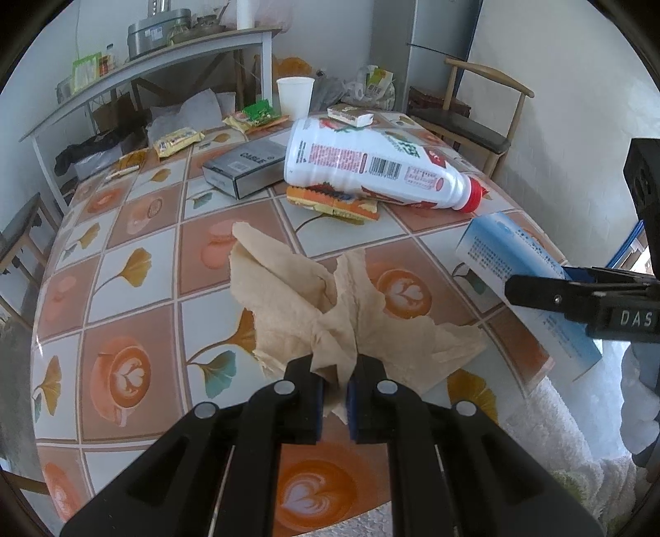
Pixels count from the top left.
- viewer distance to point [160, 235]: 20.3 centimeters
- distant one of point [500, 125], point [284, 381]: Point [500, 125]
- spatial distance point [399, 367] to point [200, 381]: 11.3 centimeters
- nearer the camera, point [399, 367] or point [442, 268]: Point [399, 367]
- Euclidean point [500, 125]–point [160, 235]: 169.7 centimeters
